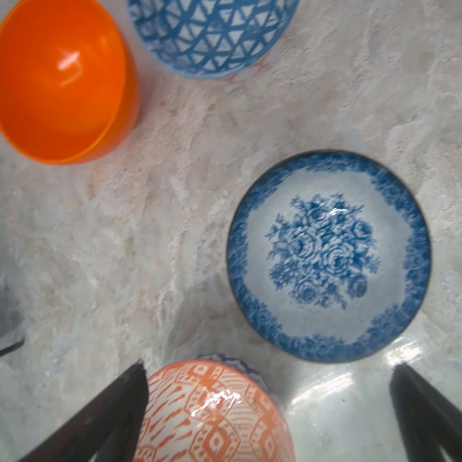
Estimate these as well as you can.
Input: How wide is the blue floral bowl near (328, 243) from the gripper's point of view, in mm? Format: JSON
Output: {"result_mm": 118}
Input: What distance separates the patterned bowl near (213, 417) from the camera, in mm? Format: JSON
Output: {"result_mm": 216}
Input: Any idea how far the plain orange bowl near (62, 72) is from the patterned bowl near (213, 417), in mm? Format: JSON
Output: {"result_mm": 289}
